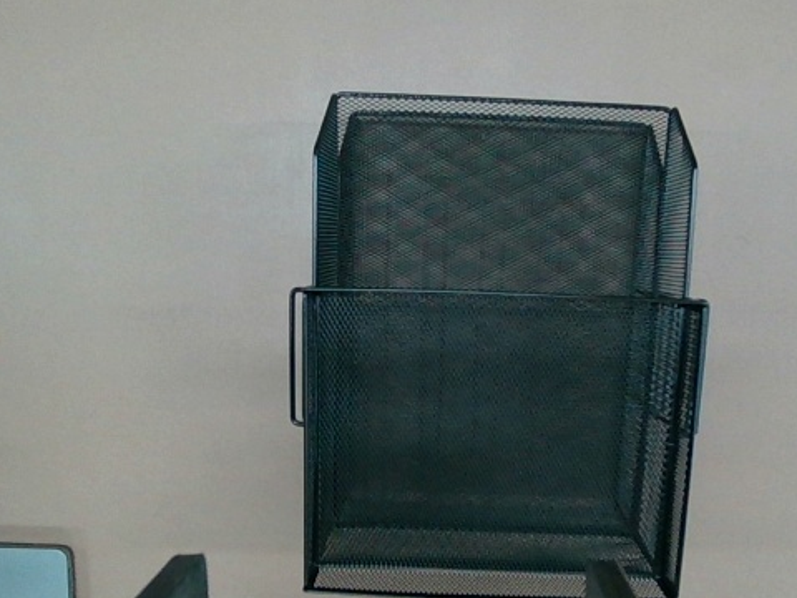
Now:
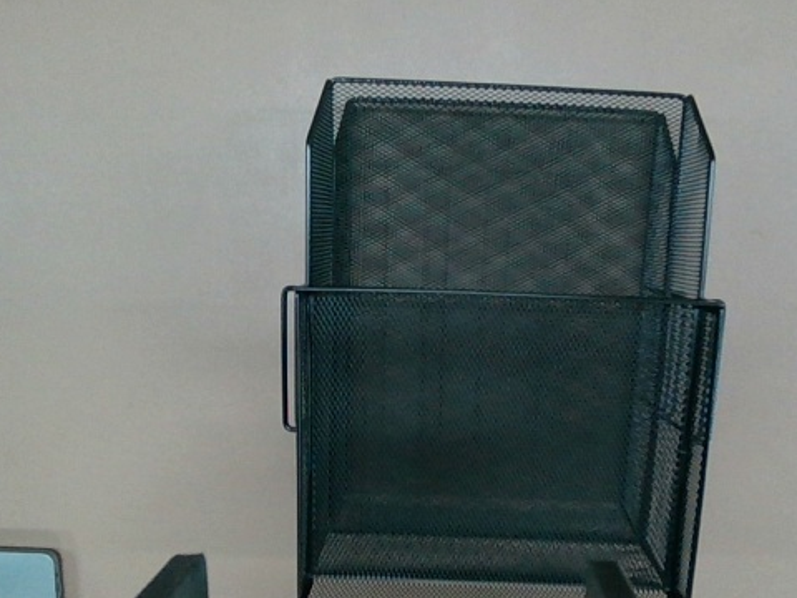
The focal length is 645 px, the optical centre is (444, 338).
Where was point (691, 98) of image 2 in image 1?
[676, 111]
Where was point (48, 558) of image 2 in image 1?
[61, 554]
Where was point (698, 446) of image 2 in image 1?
[684, 438]
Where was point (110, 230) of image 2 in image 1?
[124, 237]
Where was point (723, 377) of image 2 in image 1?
[711, 377]
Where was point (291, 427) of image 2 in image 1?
[298, 422]
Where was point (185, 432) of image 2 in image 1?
[194, 431]
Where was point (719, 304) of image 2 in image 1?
[703, 303]
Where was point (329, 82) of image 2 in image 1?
[334, 96]
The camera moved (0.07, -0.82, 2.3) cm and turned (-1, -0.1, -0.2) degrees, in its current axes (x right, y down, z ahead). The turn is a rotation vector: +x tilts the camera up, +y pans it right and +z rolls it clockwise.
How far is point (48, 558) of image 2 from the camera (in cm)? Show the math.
In image 1: (61, 554)
Lens distortion: small
Without the rotation = (61, 554) rotated by (1, 0.1, 0.2) degrees = (64, 540)
Shift in y = 540 − 558 = -18 px
Pixels from centre = 540 − 338 = 202 px
Depth = (focal length × move down − pixels from centre × move ahead) / shift = (645 × (-0.82) − 202 × 2.3) / (-18) = (-528.9 − 464.6) / (-18) = -993.5 / (-18) = 55.2 cm
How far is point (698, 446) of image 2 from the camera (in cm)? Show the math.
In image 1: (684, 438)
Lens distortion: small
Without the rotation = (684, 438) rotated by (1, 0.1, 0.2) degrees = (684, 427)
Shift in y = 427 − 446 = -19 px
Pixels from centre = 427 − 338 = 89 px
Depth = (focal length × move down − pixels from centre × move ahead) / shift = (645 × (-0.82) − 89 × 2.3) / (-19) = (-528.9 − 204.7) / (-19) = -733.6 / (-19) = 38.6 cm
